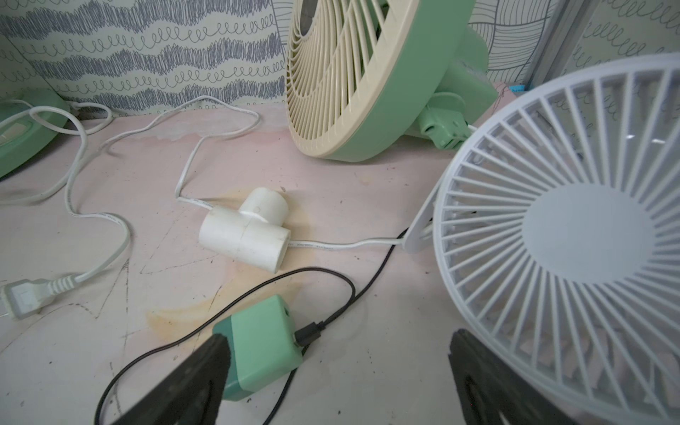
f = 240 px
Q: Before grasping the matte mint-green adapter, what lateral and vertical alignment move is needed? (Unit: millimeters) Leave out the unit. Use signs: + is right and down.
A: [-46, +41]
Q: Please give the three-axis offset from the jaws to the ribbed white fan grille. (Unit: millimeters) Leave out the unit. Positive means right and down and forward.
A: [+99, -32, +24]
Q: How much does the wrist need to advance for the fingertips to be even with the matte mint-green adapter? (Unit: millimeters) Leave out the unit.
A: 26
